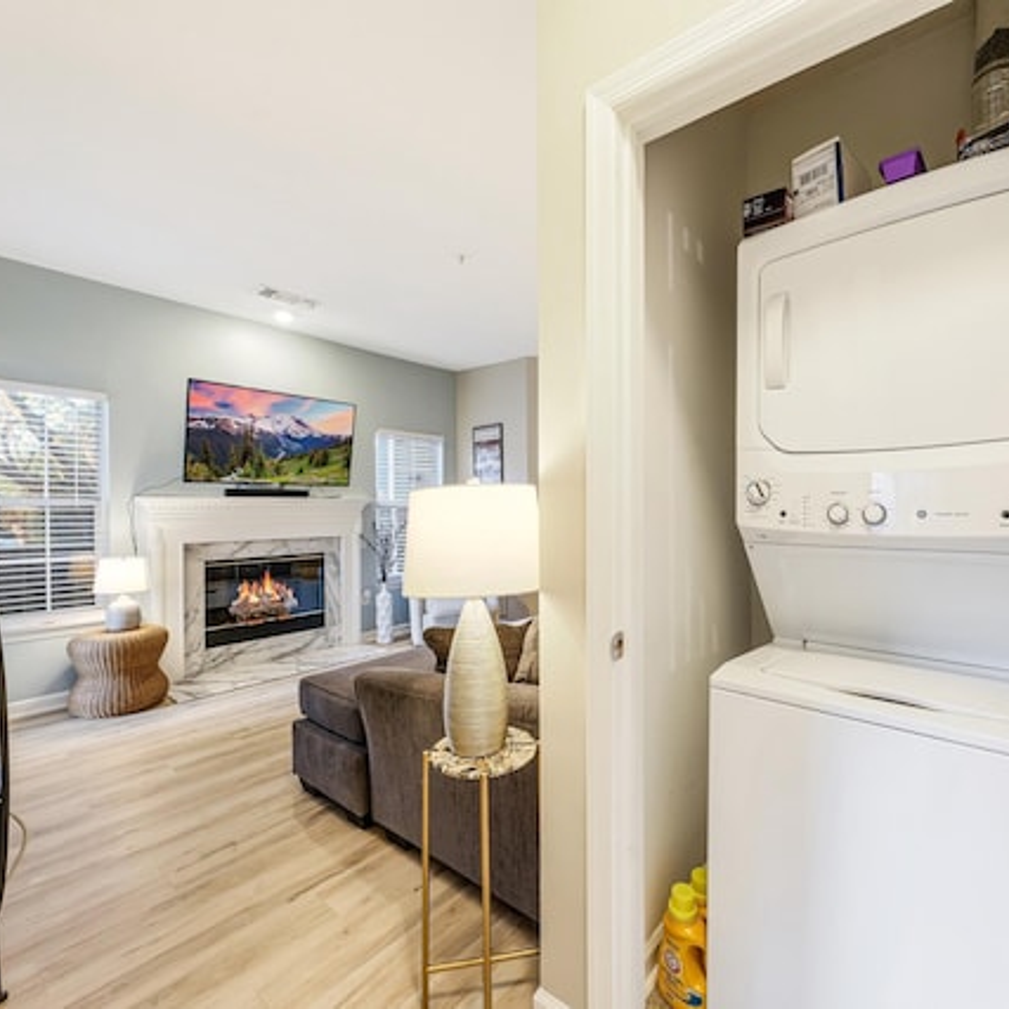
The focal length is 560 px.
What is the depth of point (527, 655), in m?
2.070
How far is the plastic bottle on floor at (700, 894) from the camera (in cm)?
134.3
